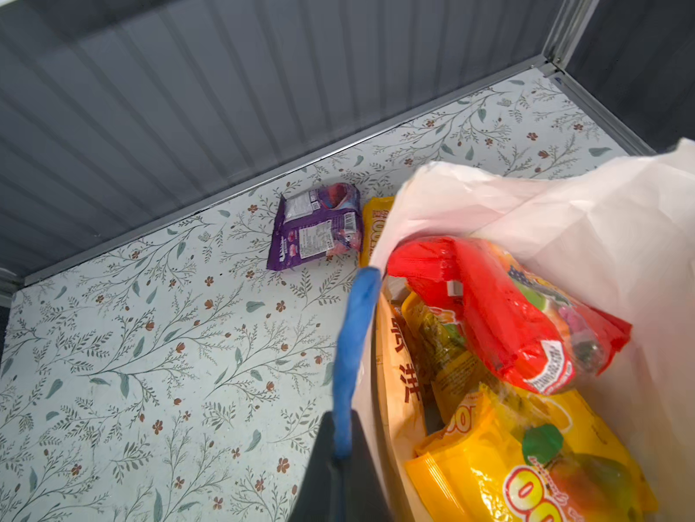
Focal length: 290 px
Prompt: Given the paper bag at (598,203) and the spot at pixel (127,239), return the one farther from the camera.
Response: The spot at pixel (127,239)

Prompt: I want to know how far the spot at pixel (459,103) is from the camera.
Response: 0.57 m

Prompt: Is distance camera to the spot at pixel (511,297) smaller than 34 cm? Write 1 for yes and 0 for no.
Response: 1

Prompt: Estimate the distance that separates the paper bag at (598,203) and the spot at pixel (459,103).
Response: 0.45 m

